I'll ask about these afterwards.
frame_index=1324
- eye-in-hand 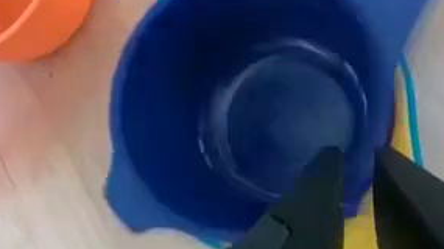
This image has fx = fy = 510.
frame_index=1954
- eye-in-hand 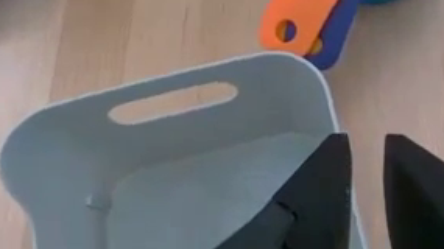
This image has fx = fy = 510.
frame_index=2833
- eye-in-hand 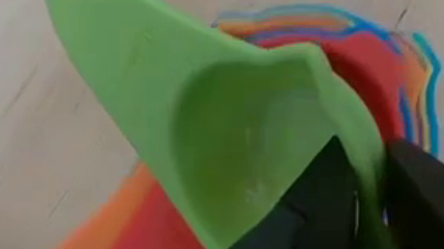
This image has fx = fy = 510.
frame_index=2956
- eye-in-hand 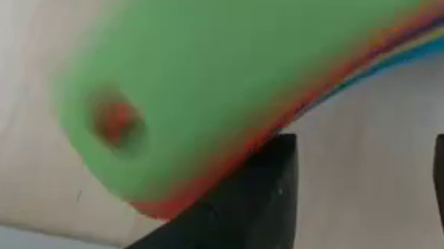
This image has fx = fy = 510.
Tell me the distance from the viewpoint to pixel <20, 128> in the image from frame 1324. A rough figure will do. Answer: ~10 inches.
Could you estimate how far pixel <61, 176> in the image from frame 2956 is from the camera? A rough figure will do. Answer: ~6 inches.
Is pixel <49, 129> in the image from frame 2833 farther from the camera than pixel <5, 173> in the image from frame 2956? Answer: Yes.
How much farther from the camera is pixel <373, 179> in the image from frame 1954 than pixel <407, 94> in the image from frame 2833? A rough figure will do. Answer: 4 inches.
